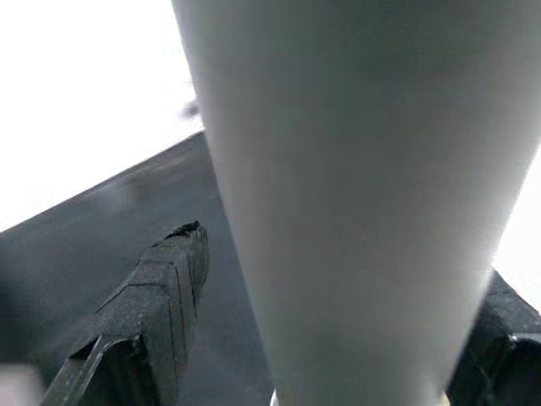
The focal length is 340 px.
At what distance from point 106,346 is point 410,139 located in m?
0.055

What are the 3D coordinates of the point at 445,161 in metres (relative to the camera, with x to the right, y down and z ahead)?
(0.018, -0.004, 0.036)

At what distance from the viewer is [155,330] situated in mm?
61

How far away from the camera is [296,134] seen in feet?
0.118

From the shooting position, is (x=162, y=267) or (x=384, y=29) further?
(x=162, y=267)

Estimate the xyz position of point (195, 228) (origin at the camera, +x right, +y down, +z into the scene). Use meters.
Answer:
(-0.021, 0.008, 0.090)

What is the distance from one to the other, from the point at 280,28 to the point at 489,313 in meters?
0.053

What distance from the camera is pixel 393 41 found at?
1.20 inches

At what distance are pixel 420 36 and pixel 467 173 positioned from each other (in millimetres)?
18

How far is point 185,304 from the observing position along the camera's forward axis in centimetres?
7.2

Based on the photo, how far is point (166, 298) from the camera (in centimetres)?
6.4

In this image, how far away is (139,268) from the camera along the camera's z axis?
7.1 cm

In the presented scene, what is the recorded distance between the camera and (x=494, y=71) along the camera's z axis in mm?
34

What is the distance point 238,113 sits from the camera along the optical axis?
41 mm

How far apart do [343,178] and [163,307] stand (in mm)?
45

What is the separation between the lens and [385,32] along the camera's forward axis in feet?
0.099

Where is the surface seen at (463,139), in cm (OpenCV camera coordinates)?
(2.0, -0.6, 3.6)

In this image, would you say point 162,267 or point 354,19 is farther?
point 162,267

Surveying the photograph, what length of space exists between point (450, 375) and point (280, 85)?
0.190ft

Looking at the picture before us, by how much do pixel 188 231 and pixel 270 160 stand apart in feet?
0.178
